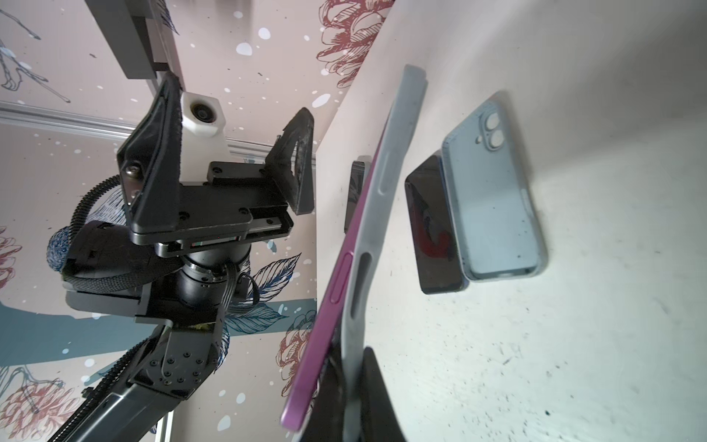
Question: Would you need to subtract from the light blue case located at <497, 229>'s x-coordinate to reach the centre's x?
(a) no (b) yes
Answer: b

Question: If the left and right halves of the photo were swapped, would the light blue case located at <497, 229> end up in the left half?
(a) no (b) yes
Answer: b

